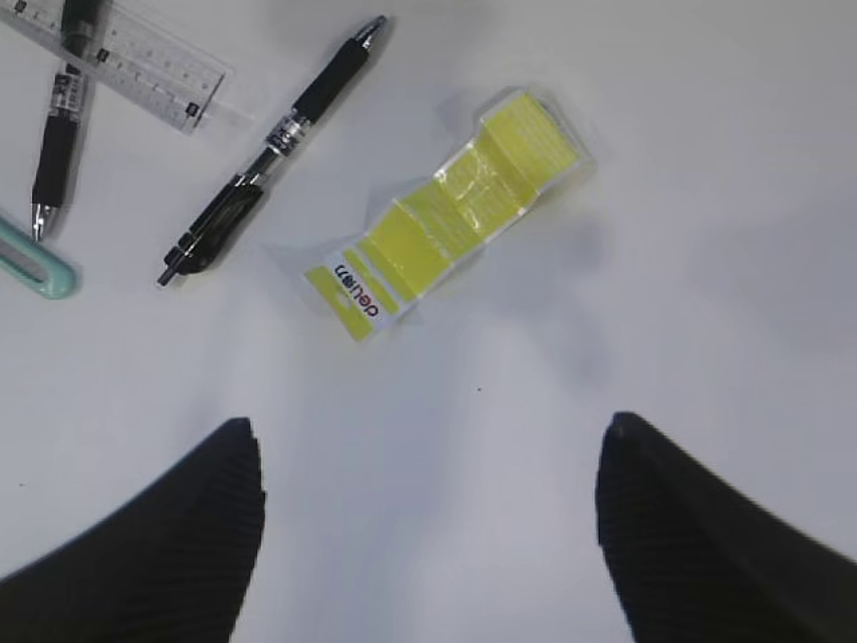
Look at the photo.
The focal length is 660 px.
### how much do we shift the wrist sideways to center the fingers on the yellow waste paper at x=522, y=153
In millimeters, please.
right: 41

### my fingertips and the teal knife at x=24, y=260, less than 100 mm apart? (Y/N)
N

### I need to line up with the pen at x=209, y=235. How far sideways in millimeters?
left: 88

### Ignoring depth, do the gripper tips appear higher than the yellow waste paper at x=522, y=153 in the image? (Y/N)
N

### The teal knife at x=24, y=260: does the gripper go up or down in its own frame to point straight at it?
down

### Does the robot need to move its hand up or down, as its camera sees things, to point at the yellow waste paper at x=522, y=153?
up

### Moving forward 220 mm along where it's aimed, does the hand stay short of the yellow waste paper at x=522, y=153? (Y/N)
N

